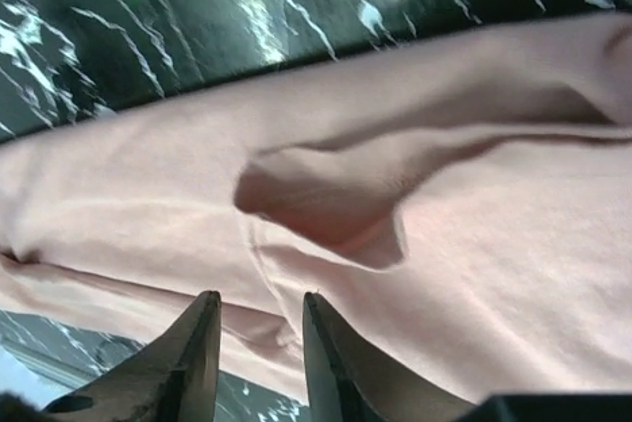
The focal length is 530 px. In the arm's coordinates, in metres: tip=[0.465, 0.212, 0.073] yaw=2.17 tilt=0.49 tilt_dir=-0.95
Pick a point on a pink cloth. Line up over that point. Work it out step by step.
Pink cloth: at (478, 190)
Spot straight below the gripper: (331, 188)
Offset right in the picture ≈ 0.043 m
Offset up in the picture ≈ 0.017 m
Picture right, in the arm's axes = (cos(yaw), sin(yaw)) = (cos(2.17), sin(2.17)) = (-0.564, 0.826)
Picture up, in the arm's axes = (-sin(yaw), cos(yaw)) = (-0.826, -0.564)
Move = offset right · picture right + offset up · picture up = 0.043 · (-0.564, 0.826) + 0.017 · (-0.826, -0.564) = (-0.038, 0.026) m
Target = tip + move = (0.465, 0.212) + (-0.038, 0.026) = (0.427, 0.238) m
Length of the move = √((-0.038)² + 0.026²) = 0.046 m
Already lined up (within 0.02 m)? 0.046 ≥ 0.02, so no
